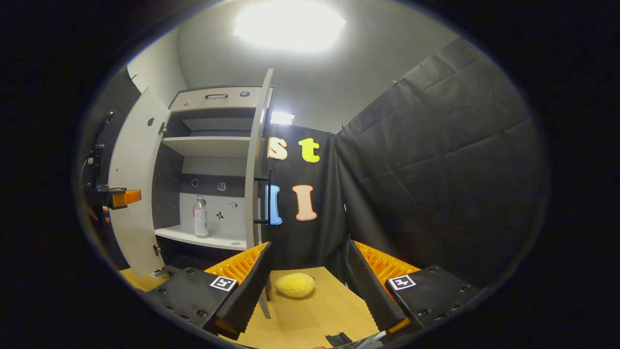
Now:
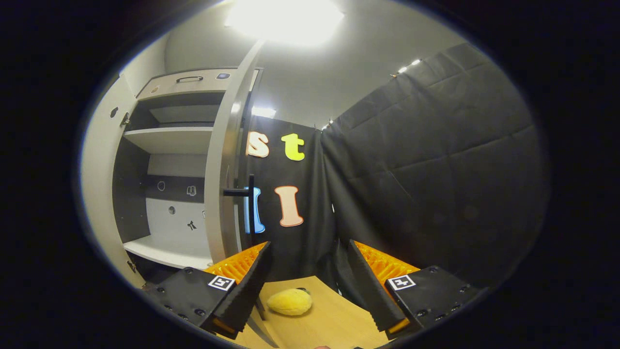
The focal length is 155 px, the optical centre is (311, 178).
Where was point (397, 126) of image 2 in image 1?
[397, 130]
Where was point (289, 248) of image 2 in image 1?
[303, 241]
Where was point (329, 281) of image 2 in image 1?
[337, 273]
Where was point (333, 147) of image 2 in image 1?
[345, 149]
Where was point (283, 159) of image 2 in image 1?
[300, 161]
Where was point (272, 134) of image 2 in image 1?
[290, 138]
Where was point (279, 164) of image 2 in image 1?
[296, 165]
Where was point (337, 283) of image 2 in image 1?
[345, 276]
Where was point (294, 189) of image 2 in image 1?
[310, 187]
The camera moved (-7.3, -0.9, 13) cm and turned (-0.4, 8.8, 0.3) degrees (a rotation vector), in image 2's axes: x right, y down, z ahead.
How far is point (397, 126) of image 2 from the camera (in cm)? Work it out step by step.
Same point in image 1: (397, 130)
Lens distortion: too large to triangulate
Depth by eye ≈ 62.4 cm
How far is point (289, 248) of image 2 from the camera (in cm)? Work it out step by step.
Same point in image 1: (303, 241)
Lens distortion: too large to triangulate
Depth by eye ≈ 89.6 cm
